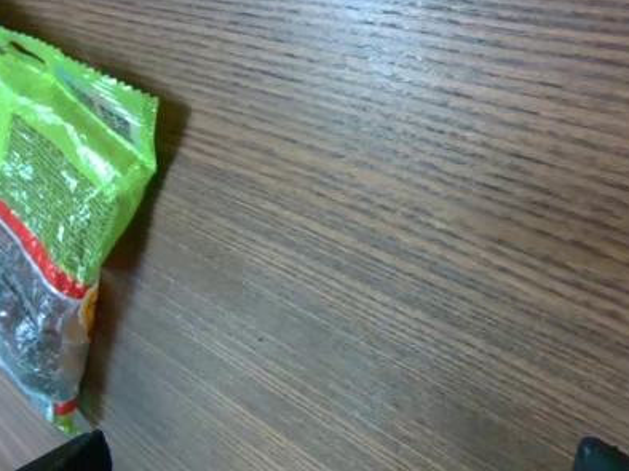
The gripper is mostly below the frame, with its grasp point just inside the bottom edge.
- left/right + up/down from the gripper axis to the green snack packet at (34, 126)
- Move the gripper 11.5 cm to the left and 4.1 cm up.
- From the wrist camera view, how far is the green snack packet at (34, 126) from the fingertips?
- I'd put it at 17.4 cm.
